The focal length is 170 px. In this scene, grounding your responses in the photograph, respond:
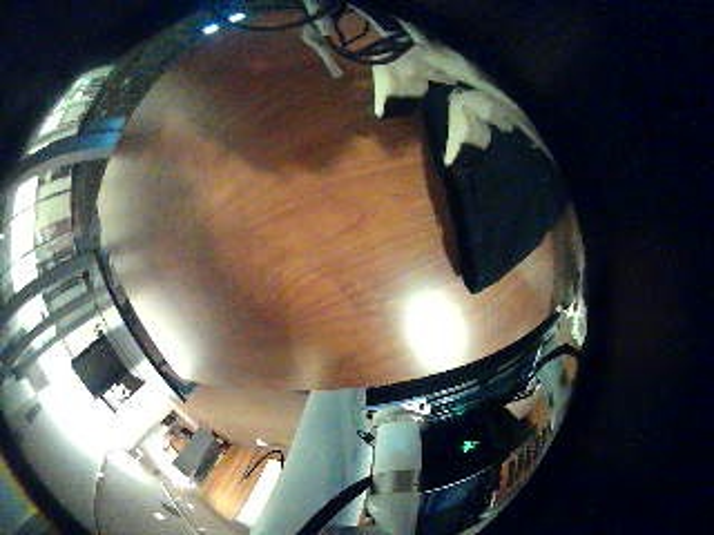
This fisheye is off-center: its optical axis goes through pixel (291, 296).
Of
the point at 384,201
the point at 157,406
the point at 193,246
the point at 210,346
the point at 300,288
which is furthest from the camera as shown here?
the point at 157,406

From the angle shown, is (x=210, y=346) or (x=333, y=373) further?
(x=210, y=346)

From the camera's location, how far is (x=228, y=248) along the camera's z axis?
0.542 ft

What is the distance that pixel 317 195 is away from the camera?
0.386ft

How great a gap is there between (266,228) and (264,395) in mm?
1977

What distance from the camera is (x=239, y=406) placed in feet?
6.968

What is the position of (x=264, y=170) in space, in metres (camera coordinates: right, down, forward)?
(-0.022, -0.108, 0.121)

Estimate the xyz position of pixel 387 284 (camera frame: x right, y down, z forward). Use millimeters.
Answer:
(81, -10, 129)

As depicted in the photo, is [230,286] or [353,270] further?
[230,286]

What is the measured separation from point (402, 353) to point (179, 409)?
6.526 meters

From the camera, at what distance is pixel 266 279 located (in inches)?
6.53

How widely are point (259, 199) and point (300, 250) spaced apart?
58 mm

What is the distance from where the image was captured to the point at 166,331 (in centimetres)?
30.4

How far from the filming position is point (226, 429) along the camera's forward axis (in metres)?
3.154

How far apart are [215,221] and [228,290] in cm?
7.9

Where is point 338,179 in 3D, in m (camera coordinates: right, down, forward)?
(0.036, -0.089, 0.108)

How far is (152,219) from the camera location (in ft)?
0.614

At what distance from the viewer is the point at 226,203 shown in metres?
0.145

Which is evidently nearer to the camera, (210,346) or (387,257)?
(387,257)

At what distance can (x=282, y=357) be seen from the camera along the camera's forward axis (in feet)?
0.683

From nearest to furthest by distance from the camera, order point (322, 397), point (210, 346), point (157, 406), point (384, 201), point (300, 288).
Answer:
point (384, 201), point (300, 288), point (210, 346), point (322, 397), point (157, 406)

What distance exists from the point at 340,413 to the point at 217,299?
0.994 meters

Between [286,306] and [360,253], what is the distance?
3.47 inches
